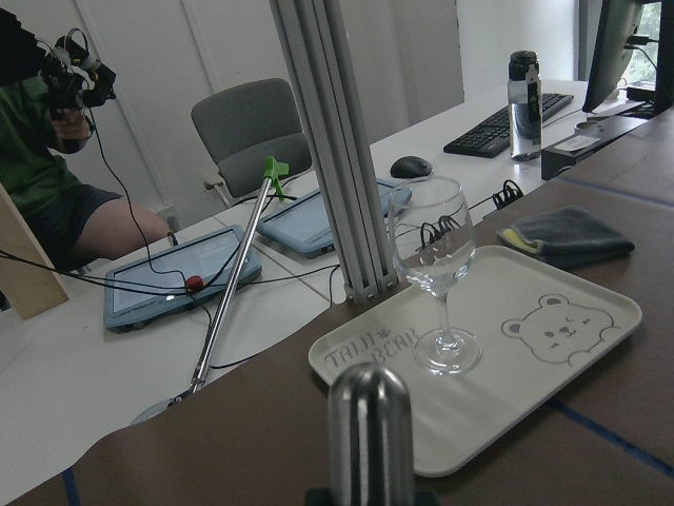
the spot at (306,350) depth (from camera) ... 57cm
the spot at (566,434) camera range ... 41cm
range the spot at (566,434) to the spot at (306,350) ... 28cm
the spot at (118,294) range from camera ... 96cm
point-to-point distance the spot at (355,467)–the spot at (219,124) ... 206cm
